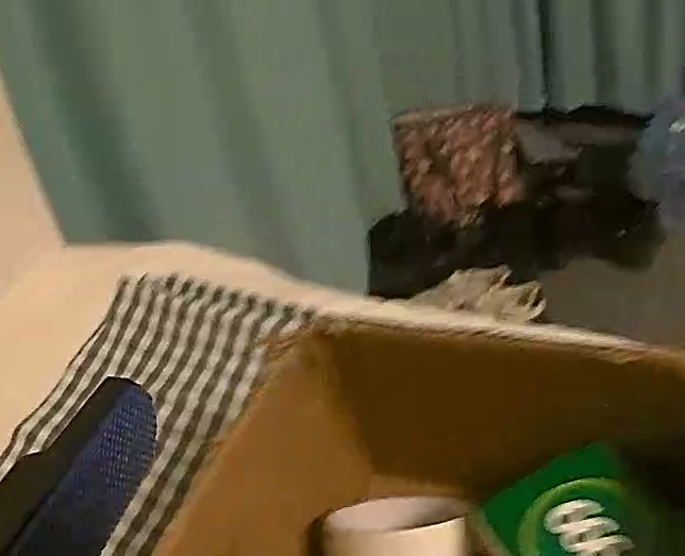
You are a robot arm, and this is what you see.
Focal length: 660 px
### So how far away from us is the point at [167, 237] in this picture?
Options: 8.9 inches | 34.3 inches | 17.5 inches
34.3 inches

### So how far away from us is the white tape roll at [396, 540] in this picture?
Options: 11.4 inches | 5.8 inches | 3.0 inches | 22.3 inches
11.4 inches

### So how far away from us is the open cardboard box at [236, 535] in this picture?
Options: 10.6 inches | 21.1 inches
10.6 inches

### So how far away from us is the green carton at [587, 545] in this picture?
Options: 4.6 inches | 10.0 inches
10.0 inches

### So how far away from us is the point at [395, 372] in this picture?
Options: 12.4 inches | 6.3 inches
12.4 inches

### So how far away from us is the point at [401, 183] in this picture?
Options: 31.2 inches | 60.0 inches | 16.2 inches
60.0 inches

